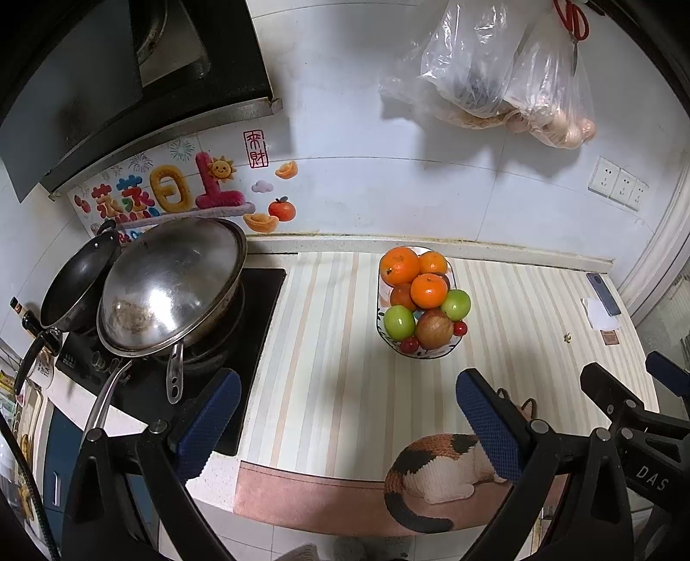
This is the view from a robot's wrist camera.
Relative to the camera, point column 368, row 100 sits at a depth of 35.6cm.
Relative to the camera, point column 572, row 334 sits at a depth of 43.5cm.
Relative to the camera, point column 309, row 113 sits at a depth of 38.1cm.
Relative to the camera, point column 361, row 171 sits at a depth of 46.9cm.
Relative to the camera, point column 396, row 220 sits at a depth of 55.0cm.
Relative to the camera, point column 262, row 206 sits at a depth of 54.4cm.
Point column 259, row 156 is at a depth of 44.9cm.
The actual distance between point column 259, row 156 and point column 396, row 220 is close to 31.5cm.
